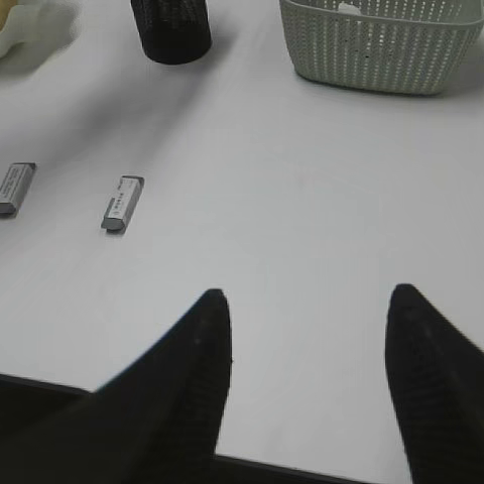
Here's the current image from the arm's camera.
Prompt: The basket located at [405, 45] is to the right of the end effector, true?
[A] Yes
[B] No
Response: A

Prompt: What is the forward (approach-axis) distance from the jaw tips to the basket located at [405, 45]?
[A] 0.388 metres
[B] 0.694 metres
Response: A

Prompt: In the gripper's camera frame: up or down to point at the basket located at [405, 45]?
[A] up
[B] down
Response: A

